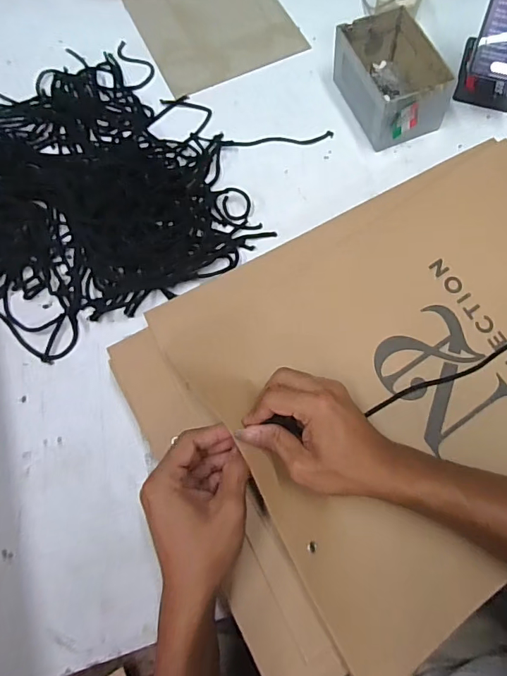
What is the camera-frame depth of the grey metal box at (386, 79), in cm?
58.1
